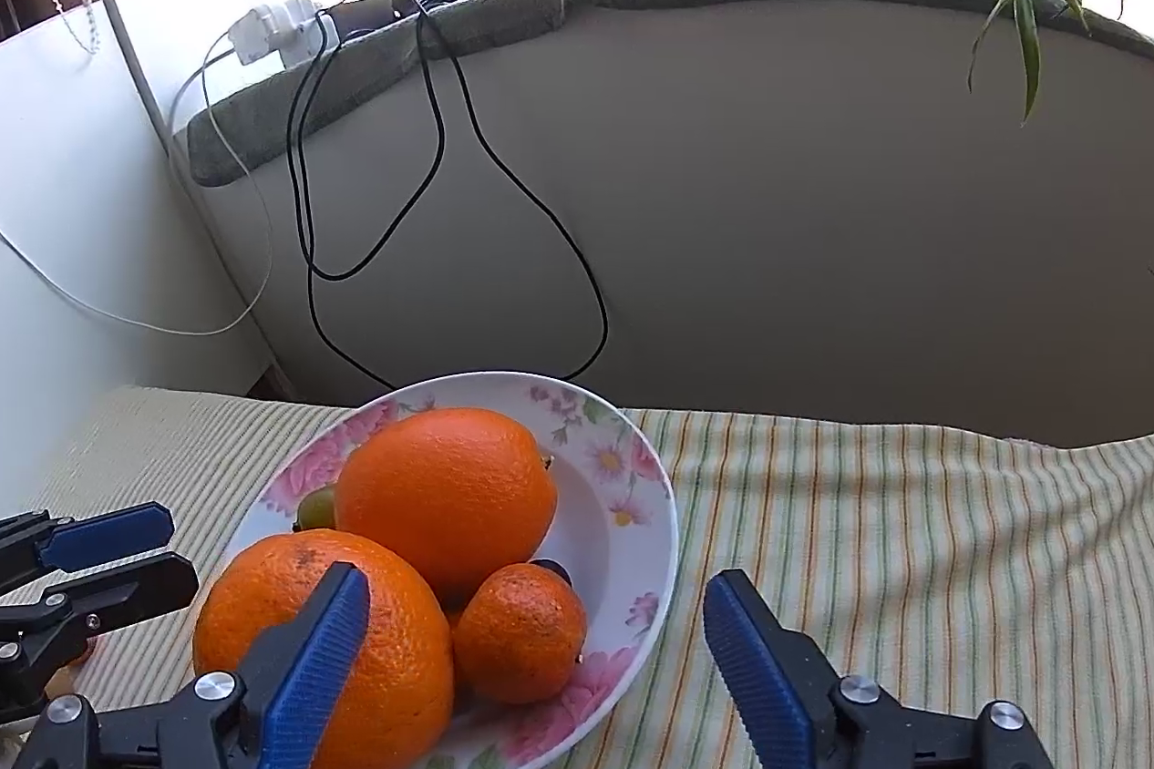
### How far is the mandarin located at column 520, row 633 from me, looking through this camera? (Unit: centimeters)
Estimated at 14 centimeters.

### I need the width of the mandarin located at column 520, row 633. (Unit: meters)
The mandarin located at column 520, row 633: about 0.03 meters.

